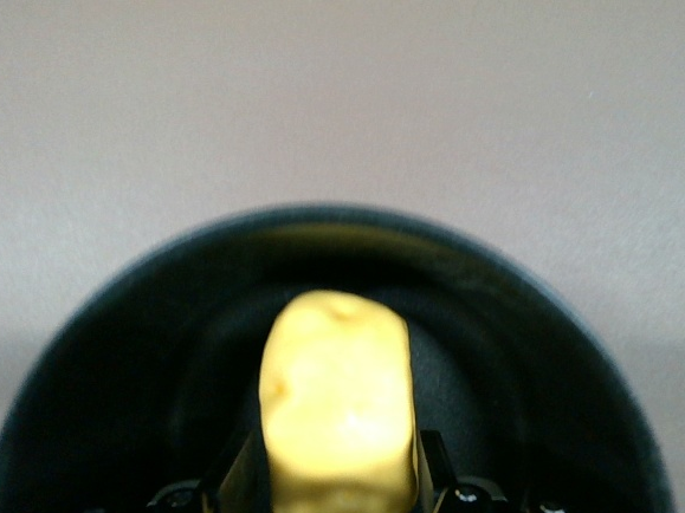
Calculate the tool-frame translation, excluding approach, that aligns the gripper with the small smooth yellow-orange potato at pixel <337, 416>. 0.3 cm to the right, 2.7 cm up
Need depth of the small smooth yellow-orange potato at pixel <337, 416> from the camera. 12.9 cm
